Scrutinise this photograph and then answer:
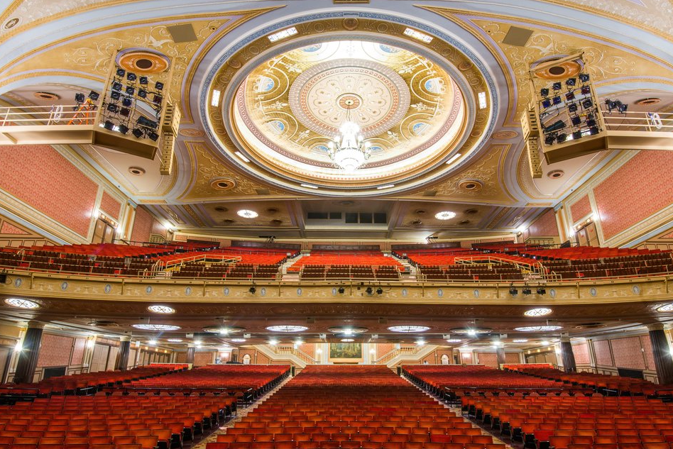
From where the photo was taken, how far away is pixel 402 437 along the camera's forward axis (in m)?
5.20

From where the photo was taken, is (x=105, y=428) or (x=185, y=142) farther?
(x=185, y=142)

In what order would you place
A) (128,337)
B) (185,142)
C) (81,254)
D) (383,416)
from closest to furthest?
(383,416) < (81,254) < (185,142) < (128,337)

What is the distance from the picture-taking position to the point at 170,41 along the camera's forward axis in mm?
10613

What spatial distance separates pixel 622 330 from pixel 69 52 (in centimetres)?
2032

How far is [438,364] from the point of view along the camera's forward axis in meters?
22.5

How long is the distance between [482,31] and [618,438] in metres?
9.72

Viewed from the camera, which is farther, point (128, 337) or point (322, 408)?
point (128, 337)

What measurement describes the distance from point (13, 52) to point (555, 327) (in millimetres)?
17678

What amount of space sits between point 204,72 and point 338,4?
4520 mm

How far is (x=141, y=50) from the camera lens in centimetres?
1058

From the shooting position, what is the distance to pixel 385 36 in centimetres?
1121

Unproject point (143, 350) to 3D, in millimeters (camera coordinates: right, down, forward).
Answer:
(-10676, 7019, 21020)

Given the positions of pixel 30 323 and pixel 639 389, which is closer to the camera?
pixel 639 389

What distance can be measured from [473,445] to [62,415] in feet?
21.7

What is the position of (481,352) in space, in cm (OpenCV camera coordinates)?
(946, 835, 2394)

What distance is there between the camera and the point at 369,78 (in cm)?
1600

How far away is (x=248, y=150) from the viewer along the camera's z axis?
53.0ft

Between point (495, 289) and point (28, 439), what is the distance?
975 centimetres

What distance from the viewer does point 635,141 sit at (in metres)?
9.44

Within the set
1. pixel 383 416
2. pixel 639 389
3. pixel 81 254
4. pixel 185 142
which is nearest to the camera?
pixel 383 416

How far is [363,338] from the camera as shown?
1776 centimetres

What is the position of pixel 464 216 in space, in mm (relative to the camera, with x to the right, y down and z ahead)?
(7436, -434, 21654)
